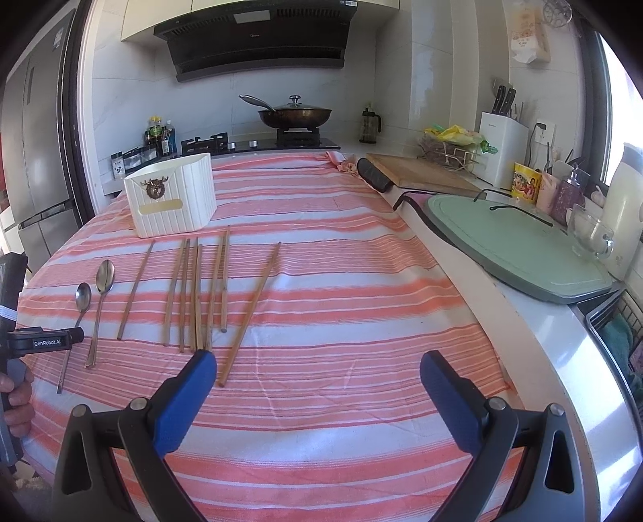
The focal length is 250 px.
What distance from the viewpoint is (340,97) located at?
1.076 meters

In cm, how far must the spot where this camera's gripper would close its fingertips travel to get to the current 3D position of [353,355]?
9.3

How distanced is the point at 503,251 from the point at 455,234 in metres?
0.063

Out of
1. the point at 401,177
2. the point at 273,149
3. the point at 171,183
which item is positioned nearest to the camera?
the point at 171,183

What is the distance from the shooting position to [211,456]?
0.417ft

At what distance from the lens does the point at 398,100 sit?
80.0 cm

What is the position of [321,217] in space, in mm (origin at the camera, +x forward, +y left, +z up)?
(436, -7, 108)

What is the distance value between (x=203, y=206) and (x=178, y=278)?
16.8 cm

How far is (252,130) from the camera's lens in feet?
3.799

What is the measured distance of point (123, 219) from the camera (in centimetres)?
46.3

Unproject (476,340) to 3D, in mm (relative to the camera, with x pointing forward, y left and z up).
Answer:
(207, -162, -64)

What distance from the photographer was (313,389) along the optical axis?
182mm

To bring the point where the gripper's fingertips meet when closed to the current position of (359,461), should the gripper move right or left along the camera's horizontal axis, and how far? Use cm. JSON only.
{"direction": "right", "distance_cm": 2.8}

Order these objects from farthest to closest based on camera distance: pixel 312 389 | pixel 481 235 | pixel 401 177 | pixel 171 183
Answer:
pixel 401 177, pixel 171 183, pixel 481 235, pixel 312 389

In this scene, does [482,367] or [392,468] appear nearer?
[392,468]

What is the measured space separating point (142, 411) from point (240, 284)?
0.765 feet

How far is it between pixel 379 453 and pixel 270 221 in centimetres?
38.8

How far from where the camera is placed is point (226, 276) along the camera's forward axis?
29.7 cm

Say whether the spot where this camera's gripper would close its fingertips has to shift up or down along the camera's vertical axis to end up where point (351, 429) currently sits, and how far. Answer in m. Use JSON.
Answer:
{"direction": "down", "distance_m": 0.073}

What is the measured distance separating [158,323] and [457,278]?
348 millimetres

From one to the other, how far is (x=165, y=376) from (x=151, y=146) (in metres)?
1.243

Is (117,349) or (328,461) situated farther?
(117,349)

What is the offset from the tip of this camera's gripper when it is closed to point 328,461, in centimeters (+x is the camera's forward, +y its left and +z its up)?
(0.4, -0.6, -8.8)

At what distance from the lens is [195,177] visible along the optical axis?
35.8 cm

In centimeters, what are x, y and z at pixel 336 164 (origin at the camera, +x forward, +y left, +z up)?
(74.4, -6.3, 36.8)

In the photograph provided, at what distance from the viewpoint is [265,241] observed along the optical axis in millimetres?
372
